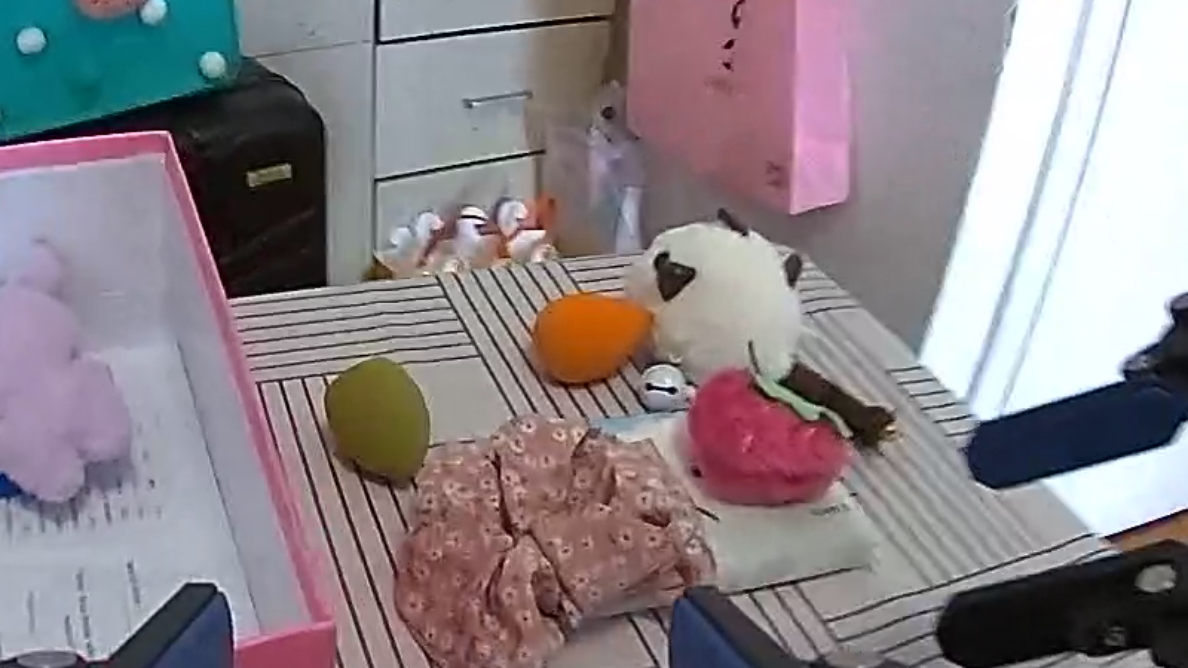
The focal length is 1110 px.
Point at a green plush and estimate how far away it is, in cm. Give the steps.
Pixel: (379, 416)
Endpoints: (359, 361), (398, 487)
Size in the image = sqrt((398 - 359)^2 + (487 - 361)^2) = 132 px
Actual size ≈ 5.1 cm
Distance from the camera = focal length * actual size / size in the image = 1110 * 5.1 / 132 = 42.9 cm
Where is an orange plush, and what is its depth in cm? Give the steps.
Pixel: (584, 337)
Endpoints: (530, 339), (648, 339)
Size in the image = 648 - 530 = 118 px
Actual size ≈ 5.2 cm
Distance from the camera = focal length * actual size / size in the image = 1110 * 5.2 / 118 = 48.9 cm
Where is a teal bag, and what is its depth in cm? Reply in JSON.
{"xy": [79, 15], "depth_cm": 92.2}
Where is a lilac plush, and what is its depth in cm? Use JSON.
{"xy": [20, 394], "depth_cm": 38.5}
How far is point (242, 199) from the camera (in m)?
1.051
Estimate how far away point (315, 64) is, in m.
1.249
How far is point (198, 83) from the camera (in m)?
1.023
